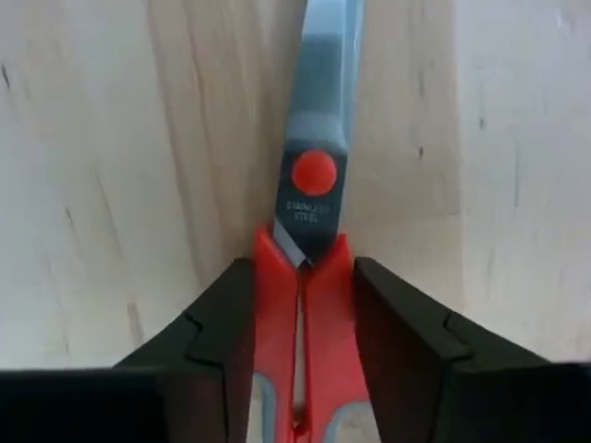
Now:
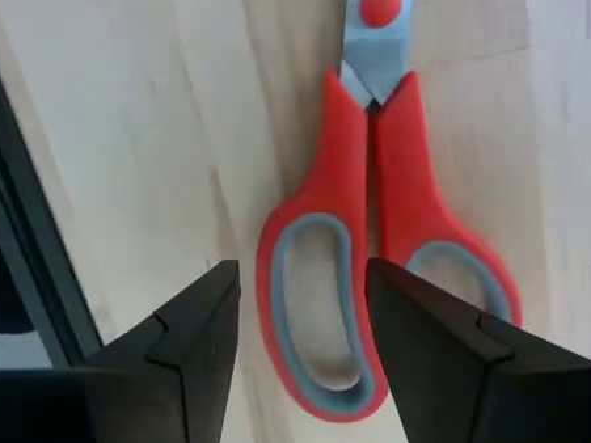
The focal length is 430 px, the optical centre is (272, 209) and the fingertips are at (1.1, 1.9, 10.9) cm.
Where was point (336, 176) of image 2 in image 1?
[261, 334]
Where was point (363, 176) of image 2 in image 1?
[289, 335]
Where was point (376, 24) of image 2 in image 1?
[310, 191]
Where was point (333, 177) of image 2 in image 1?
[258, 335]
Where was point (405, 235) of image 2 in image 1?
[328, 393]
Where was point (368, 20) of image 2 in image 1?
[302, 187]
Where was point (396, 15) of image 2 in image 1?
[330, 183]
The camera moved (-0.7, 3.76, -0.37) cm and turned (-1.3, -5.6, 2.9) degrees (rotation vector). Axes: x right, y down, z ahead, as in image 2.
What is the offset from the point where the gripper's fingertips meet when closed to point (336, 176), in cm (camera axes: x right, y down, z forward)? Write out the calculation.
Match in image 1: (261, 334)
Lens distortion: small
Corrected for the turn = (261, 334) rotated by (1.3, 5.6, -2.9) degrees = (309, 323)
Shift in y = 323 - 176 = 147 px
Pixels from centre = 323 - 209 = 114 px
Depth = (focal length · move down - pixels from centre · move ahead) / shift = (430 · 3.76 - 114 · (-0.37)) / 147 = (1616.8 - (-42.18)) / 147 = 1658.98 / 147 = 11.3 cm
Right of the camera = (x - centre x) · depth / focal length = (336 - 272) · 11.3 / 430 = 1.7 cm
Down from the camera = (y - centre y) · depth / focal length = (176 - 209) · 11.3 / 430 = -0.9 cm
Offset = (right, down, depth) - fingertips = (1.7, -0.9, 11.3) - (1.1, 1.9, 10.9) = (0.6, -2.8, 0.4) cm
Is that point where the fingertips would close? no
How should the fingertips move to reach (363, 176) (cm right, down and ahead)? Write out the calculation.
Match in image 1: (289, 335)
Lens distortion: small
Corrected for the turn = (289, 335) rotated by (1.3, 5.6, -2.9) degrees = (337, 324)
Shift in y = 324 - 176 = 148 px
Pixels from centre = 324 - 209 = 115 px
Depth = (focal length · move down - pixels from centre · move ahead) / shift = (430 · 3.76 - 115 · (-0.37)) / 148 = (1616.8 - (-42.55)) / 148 = 1659.35 / 148 = 11.2 cm
Right of the camera = (x - centre x) · depth / focal length = (363 - 272) · 11.2 / 430 = 2.4 cm
Down from the camera = (y - centre y) · depth / focal length = (176 - 209) · 11.2 / 430 = -0.9 cm
Offset = (right, down, depth) - fingertips = (2.4, -0.9, 11.2) - (1.1, 1.9, 10.9) = (1.3, -2.8, 0.3) cm
Is that point where the fingertips would close? no
